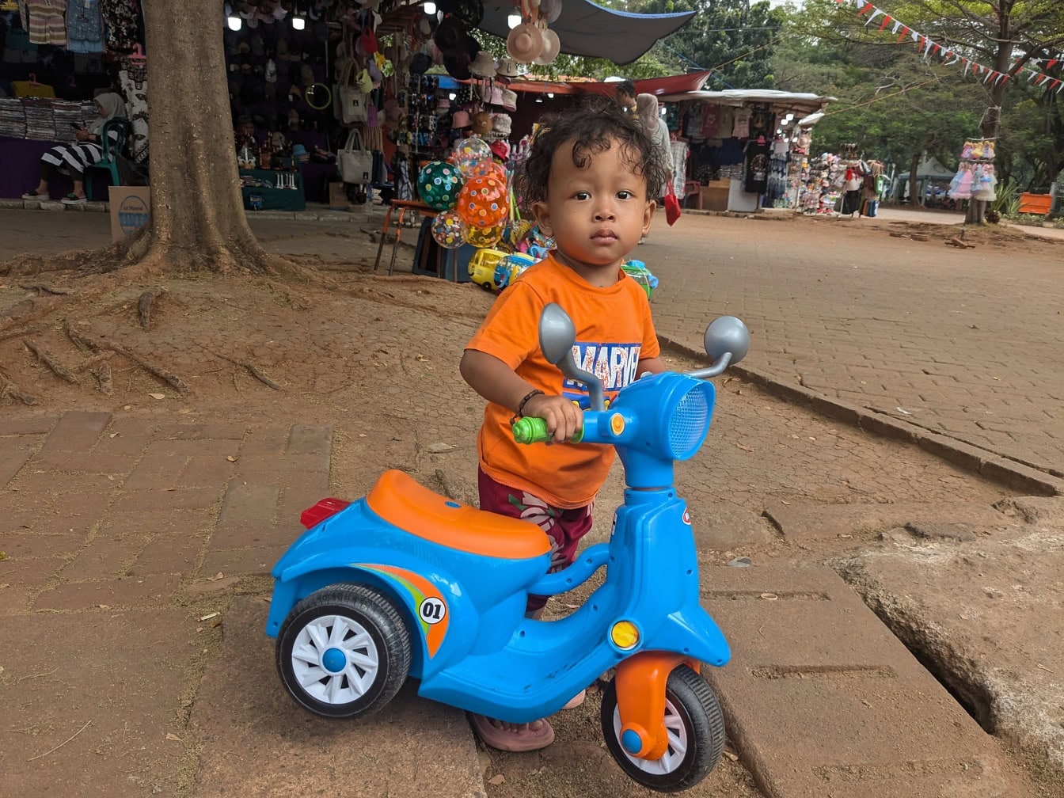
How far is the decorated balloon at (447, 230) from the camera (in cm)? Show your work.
Edges: (449, 210), (449, 249)
Actual size ≈ 32.1 cm
Size in pixels = 249 - 210 = 39 px
Focal length ≈ 790 px
Depth = focal length · actual size / size in pixels = 790 · 32.1 / 39 = 650.2 cm
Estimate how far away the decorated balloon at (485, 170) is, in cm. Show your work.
Edges: (463, 175), (506, 178)
Actual size ≈ 37.0 cm
Size in pixels = √((506 - 463)² + (178 - 175)²) = 43 px
Depth = focal length · actual size / size in pixels = 790 · 37.0 / 43 = 679.8 cm
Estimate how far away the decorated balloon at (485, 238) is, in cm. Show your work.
Edges: (467, 237), (502, 236)
Actual size ≈ 29.9 cm
Size in pixels = √((502 - 467)² + (237 - 236)²) = 35 px
Depth = focal length · actual size / size in pixels = 790 · 29.9 / 35 = 674.9 cm
